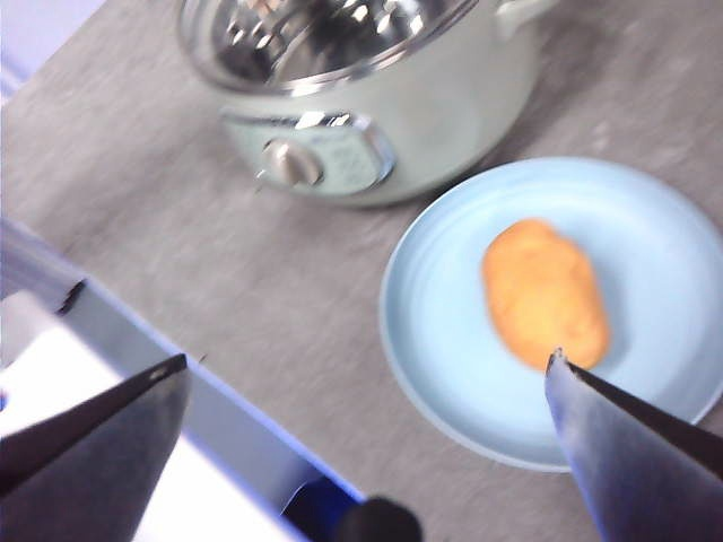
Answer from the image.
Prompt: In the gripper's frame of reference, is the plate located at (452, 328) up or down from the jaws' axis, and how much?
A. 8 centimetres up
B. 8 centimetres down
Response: B

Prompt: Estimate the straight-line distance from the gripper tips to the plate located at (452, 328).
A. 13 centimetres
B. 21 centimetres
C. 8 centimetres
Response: B

